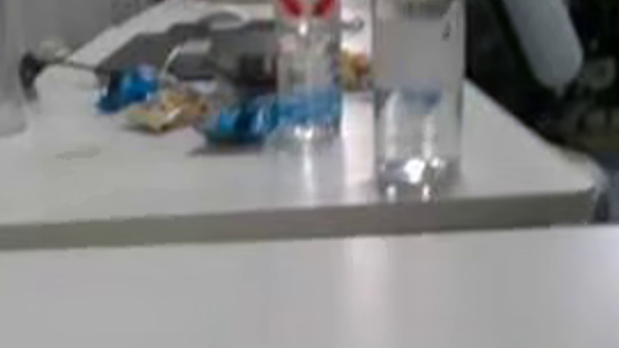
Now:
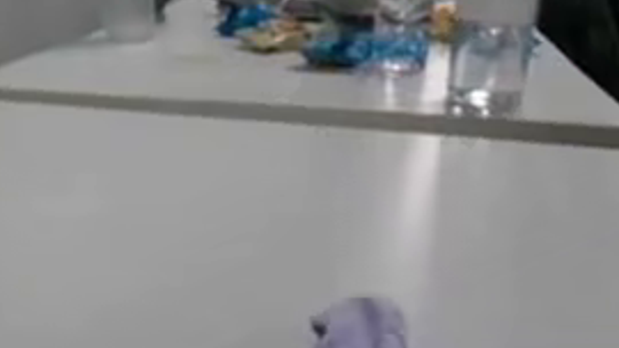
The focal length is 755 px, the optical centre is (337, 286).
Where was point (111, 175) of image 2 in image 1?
out of view
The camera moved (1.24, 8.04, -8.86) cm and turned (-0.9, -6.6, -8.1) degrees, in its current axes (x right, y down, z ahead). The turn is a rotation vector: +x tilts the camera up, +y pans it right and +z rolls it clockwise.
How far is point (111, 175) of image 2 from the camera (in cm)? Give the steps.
Same point in image 1: out of view, so can't triangulate
Depth ≈ 45.4 cm
